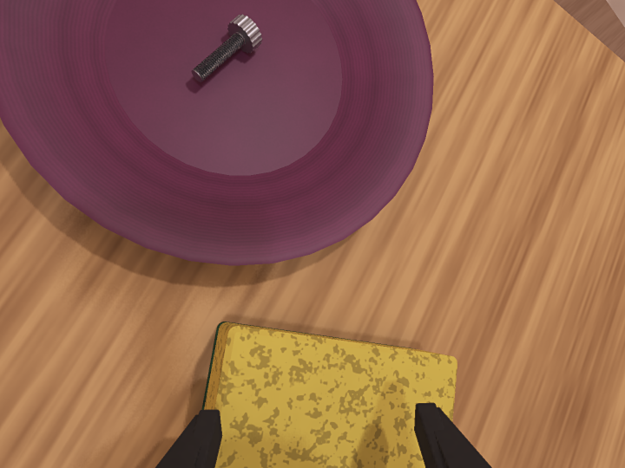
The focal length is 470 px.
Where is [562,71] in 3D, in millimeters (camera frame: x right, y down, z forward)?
(144, -94, 268)

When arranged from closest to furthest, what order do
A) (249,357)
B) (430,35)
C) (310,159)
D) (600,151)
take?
(249,357) → (310,159) → (430,35) → (600,151)

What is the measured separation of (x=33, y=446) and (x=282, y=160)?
0.142 meters

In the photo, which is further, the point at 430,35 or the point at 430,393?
the point at 430,35

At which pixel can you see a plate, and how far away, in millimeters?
(225, 137), 196 millimeters

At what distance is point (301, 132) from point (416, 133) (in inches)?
2.01

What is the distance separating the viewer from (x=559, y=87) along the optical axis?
0.870 feet

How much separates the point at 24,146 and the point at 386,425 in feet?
0.522

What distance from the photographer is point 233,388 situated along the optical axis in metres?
0.153

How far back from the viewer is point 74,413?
0.553ft

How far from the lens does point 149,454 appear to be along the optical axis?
6.87 inches

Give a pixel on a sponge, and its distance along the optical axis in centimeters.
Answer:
(320, 399), 16.2 centimeters

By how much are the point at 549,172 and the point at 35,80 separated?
0.246m

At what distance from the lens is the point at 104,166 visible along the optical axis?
0.170 m

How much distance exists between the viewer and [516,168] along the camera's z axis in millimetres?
248

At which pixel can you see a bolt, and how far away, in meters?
(239, 40), 0.193 meters

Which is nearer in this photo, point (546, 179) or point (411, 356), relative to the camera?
point (411, 356)

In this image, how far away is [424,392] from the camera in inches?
6.89

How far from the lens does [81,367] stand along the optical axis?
6.74 inches

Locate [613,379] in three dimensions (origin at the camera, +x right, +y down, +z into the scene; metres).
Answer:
(0.161, 0.078, 0.250)
